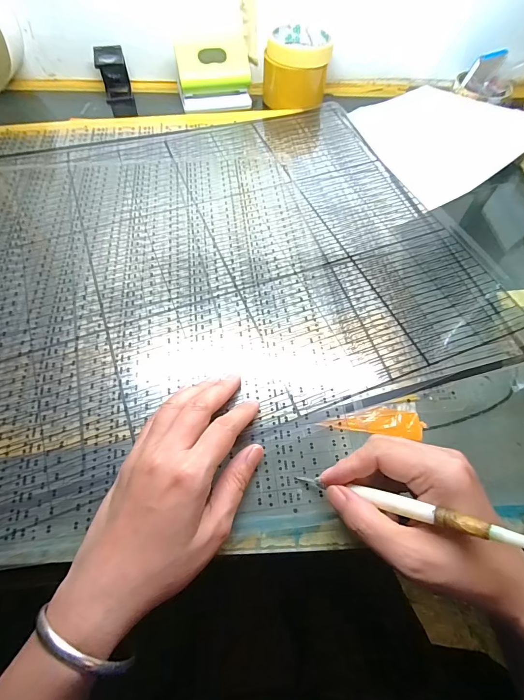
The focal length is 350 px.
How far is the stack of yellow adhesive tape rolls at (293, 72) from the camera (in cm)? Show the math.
Endpoints: (297, 24), (297, 110)
Actual size ≈ 12.4 cm
Apparent size = 110 - 24 = 86 px
Depth = focal length × actual size / apparent size = 350 × 12.4 / 86 = 50.5 cm
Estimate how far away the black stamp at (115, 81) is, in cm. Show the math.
Endpoints: (105, 46), (123, 117)
Actual size ≈ 11.0 cm
Apparent size = √((123 - 105)² + (117 - 46)²) = 73 px
Depth = focal length × actual size / apparent size = 350 × 11.0 / 73 = 52.7 cm
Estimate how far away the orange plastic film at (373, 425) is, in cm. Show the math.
Endpoints: (322, 422), (422, 436)
Actual size ≈ 7.8 cm
Apparent size = √((422 - 322)² + (436 - 422)²) = 101 px
Depth = focal length × actual size / apparent size = 350 × 7.8 / 101 = 27.0 cm
